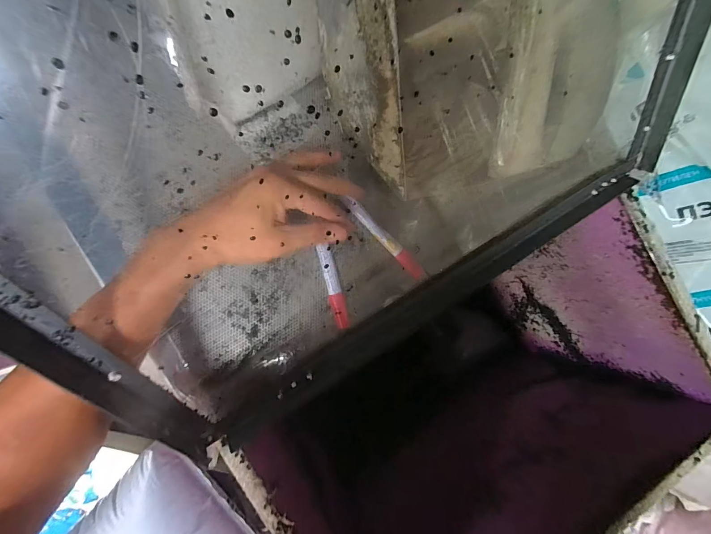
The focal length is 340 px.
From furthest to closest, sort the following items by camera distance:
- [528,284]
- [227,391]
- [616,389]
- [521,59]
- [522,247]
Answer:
[528,284] > [616,389] > [522,247] > [227,391] > [521,59]

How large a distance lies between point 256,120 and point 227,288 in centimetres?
18.8

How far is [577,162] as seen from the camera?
18.08 inches

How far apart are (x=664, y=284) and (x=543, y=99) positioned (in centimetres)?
37.3

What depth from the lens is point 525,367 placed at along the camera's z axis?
84.2cm

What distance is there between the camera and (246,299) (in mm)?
366

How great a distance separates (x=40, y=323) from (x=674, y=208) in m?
0.936

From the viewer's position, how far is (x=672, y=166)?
2.146 feet

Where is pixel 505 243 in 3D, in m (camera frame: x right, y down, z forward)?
(0.184, -0.029, 0.418)

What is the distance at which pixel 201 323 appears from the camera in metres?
0.360

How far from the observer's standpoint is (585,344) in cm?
72.8

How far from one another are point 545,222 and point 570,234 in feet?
0.711

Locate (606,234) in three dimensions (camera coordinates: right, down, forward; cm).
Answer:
(39.5, -5.2, 53.7)

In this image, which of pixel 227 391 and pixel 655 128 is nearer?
pixel 227 391

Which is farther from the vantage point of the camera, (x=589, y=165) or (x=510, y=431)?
(x=510, y=431)

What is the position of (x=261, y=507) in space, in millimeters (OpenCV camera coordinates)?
(-104, 265, 374)

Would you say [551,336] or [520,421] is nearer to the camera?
[520,421]

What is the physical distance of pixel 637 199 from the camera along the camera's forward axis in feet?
1.565

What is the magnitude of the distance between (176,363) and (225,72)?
290 millimetres

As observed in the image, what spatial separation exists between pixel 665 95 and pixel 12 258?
62.3 centimetres

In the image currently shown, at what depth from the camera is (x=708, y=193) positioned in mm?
621

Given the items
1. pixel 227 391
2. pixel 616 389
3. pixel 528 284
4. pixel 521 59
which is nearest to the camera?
pixel 521 59

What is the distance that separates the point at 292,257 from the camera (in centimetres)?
37.8
